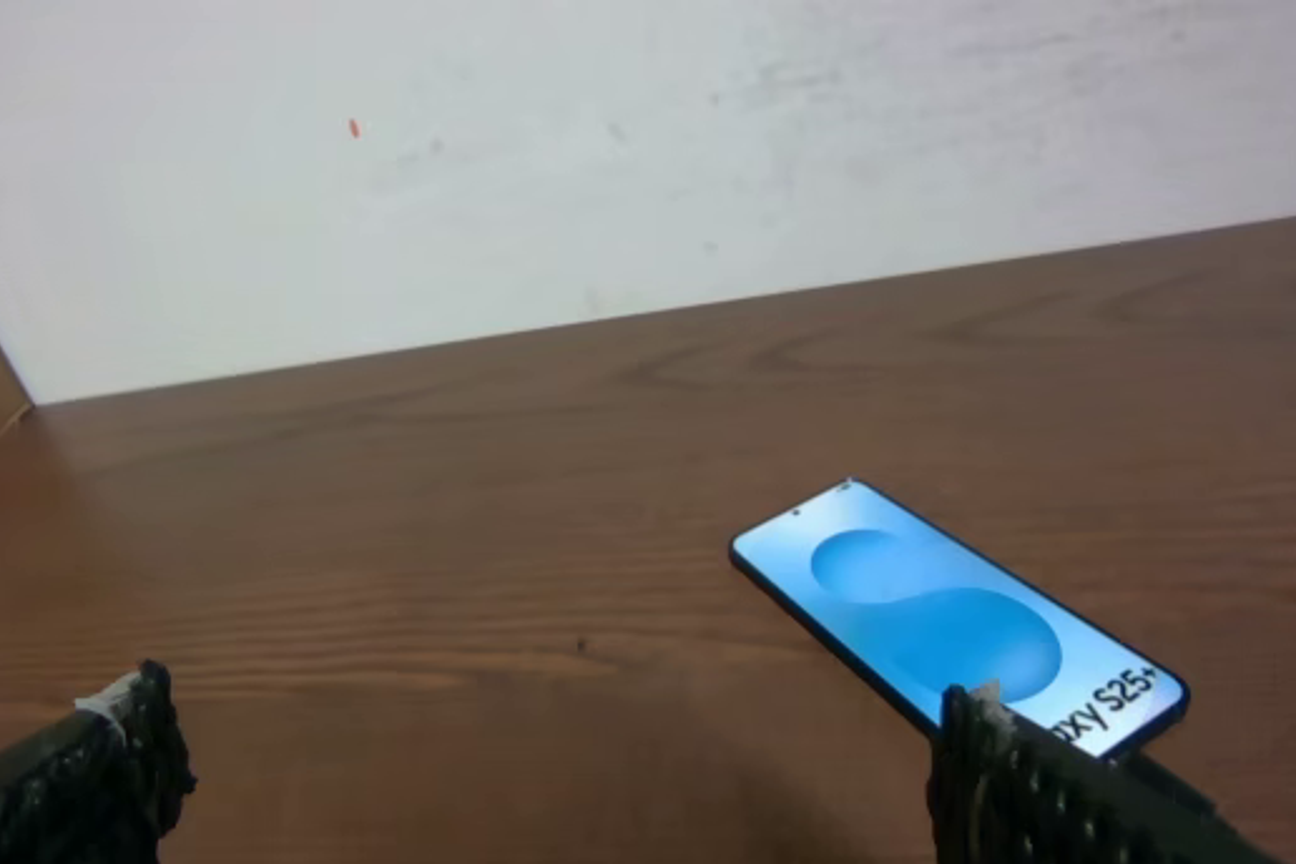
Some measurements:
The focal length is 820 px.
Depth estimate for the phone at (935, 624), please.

Somewhere near 29.6 cm.

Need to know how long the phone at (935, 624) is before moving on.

15.4 cm or so.

